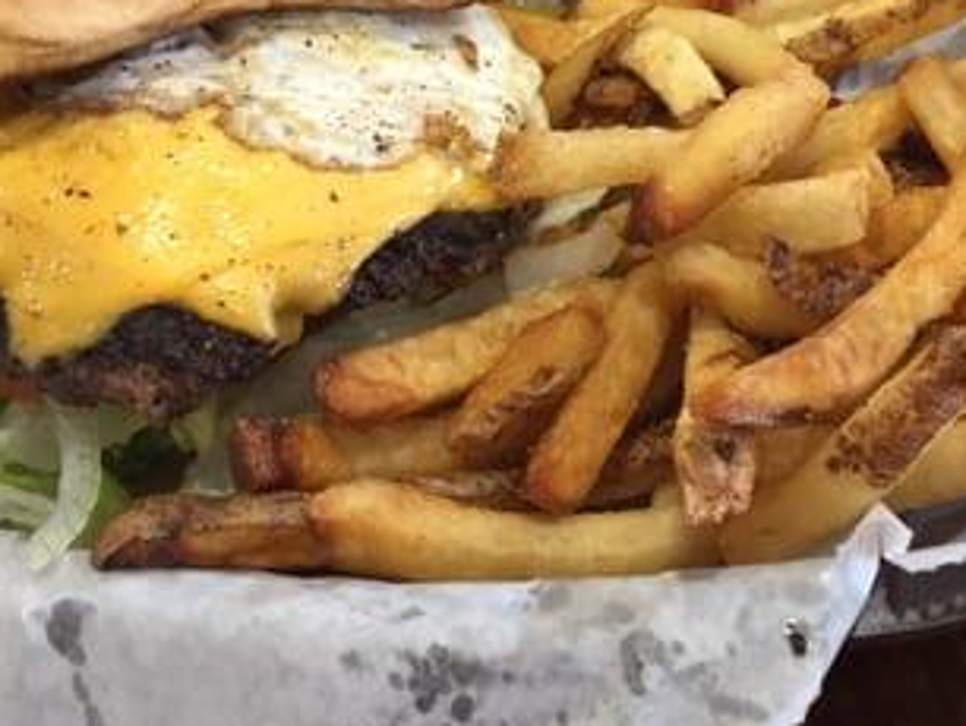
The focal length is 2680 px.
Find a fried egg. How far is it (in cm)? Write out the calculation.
Position in the image: (329, 83)
Edges: (45, 83), (538, 89)
Apparent size = √((538 − 45)² + (89 − 83)²) = 493 px
Real size ≈ 7.6 cm
Distance = focal length × real size / apparent size = 2680 × 7.6 / 493 = 41.3 cm
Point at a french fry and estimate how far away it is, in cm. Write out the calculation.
Position in the image: (396, 535)
Edges: (105, 528), (711, 547)
Apparent size = √((711 − 105)² + (547 − 528)²) = 606 px
Real size ≈ 8.3 cm
Distance = focal length × real size / apparent size = 2680 × 8.3 / 606 = 36.7 cm
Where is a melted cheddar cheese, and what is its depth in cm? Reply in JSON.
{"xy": [131, 216], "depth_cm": 39.1}
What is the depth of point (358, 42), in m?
0.424
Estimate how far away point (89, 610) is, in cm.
36.9
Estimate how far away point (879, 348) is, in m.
0.363
